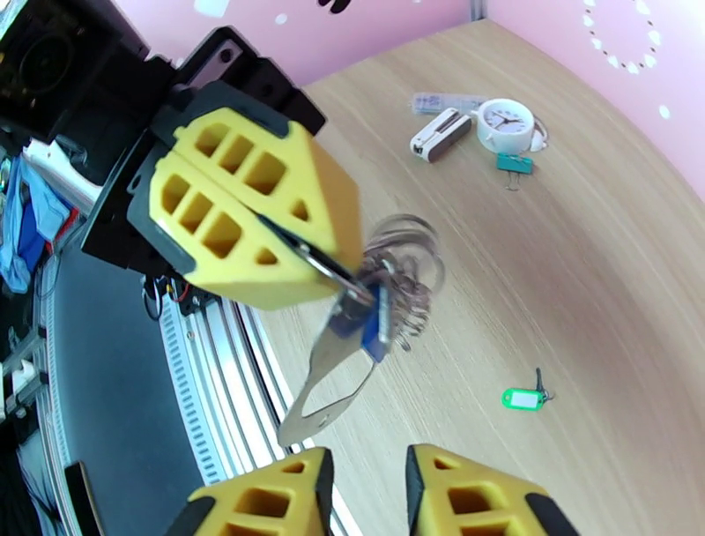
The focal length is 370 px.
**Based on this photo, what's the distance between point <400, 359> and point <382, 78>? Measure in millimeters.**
around 506 millimetres

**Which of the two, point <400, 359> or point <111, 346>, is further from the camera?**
point <111, 346>

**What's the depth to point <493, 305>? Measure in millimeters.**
around 415 millimetres

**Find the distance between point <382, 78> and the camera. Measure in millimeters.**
around 619 millimetres

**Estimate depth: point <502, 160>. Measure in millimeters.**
around 477 millimetres

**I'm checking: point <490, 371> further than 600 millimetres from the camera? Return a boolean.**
false

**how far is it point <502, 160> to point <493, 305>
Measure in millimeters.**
around 212 millimetres

